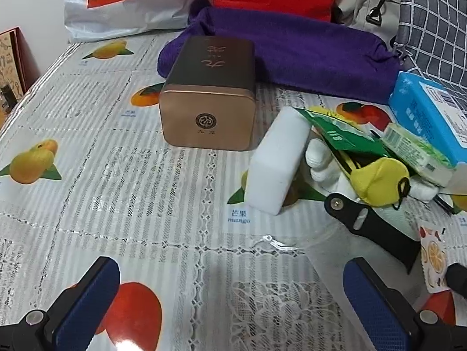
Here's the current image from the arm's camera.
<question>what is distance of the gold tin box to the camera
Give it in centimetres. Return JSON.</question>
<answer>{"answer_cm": 20.6}</answer>
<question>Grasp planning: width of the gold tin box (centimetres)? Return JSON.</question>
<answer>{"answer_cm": 7.8}</answer>
